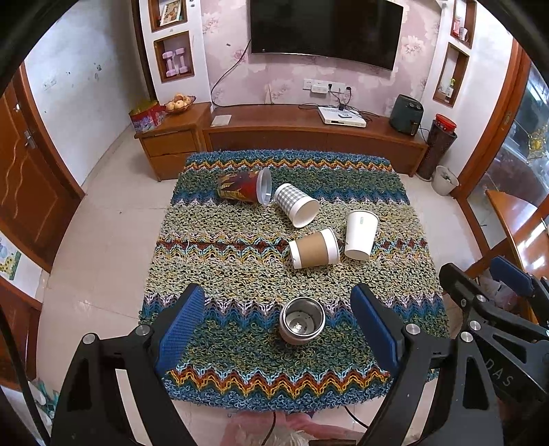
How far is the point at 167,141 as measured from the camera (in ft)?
3.967

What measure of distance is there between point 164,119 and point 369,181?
1.400 metres

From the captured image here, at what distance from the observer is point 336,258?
0.373m

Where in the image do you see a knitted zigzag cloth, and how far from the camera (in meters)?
(240,268), 0.411 meters

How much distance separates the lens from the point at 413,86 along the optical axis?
1218mm

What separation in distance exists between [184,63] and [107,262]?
5.033ft

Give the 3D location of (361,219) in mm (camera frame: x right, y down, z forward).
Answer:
(174, -20, 399)

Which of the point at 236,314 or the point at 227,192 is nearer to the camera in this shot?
the point at 236,314

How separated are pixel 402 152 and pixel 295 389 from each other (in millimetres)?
1756

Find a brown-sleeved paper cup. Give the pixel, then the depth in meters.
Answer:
(314, 248), 0.373 meters

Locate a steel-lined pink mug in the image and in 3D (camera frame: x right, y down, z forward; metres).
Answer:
[302, 324], at (0.049, 0.170, 0.346)

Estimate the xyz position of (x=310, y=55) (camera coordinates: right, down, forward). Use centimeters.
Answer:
(25.5, -124.6, 111.3)

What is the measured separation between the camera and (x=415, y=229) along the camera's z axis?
464 millimetres

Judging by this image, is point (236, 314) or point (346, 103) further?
point (346, 103)

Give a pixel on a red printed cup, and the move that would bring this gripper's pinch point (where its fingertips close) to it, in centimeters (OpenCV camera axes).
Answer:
(244, 186), offset (-6.6, -12.8, 32.3)

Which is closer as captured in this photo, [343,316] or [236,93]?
[343,316]

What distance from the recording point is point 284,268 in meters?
0.413

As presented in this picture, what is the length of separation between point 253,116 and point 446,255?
1753mm

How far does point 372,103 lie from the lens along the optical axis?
144.4 centimetres

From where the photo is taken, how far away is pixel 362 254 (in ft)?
1.281

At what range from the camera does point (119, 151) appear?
1.846m

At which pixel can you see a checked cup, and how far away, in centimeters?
[297, 205], 42.0 centimeters

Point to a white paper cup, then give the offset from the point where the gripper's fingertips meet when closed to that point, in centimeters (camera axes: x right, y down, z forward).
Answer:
(360,234), offset (16.8, -2.4, 26.0)
